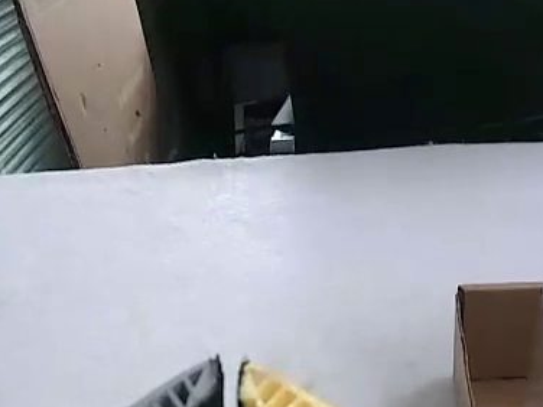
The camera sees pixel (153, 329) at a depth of 14.1 inches.
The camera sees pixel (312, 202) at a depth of 17.6 inches.
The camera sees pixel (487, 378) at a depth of 11.7 inches.
